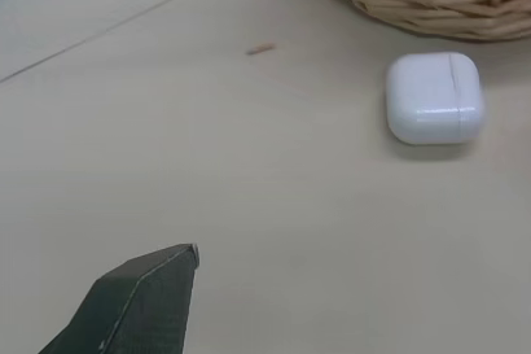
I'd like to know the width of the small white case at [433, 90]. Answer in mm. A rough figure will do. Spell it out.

forty-two millimetres

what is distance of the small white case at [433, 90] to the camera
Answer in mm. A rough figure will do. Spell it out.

two hundred thirty millimetres

